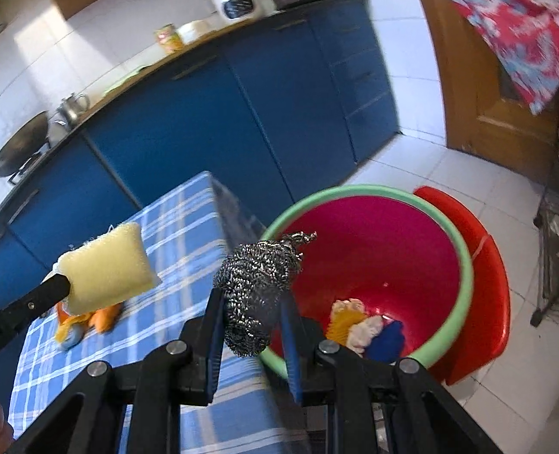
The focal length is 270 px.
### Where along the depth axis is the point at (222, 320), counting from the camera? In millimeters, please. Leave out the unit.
105

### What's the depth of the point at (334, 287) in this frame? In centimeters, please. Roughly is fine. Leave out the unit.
43

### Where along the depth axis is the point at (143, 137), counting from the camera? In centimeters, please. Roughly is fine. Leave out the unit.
64

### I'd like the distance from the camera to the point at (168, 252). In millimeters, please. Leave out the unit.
357

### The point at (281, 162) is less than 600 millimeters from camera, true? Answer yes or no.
no

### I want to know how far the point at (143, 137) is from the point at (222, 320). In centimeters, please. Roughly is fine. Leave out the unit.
71

